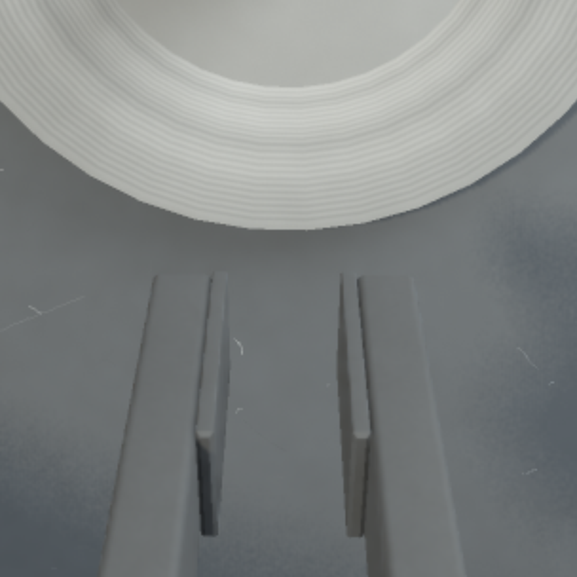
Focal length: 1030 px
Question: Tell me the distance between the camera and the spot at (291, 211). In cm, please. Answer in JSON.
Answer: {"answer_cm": 33.3}

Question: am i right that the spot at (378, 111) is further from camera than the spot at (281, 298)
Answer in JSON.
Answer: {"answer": false}

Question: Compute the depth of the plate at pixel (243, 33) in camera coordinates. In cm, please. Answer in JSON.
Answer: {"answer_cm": 30.9}

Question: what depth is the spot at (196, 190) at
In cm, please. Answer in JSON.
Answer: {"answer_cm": 32.9}

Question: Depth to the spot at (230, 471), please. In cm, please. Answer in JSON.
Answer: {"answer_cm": 42.4}

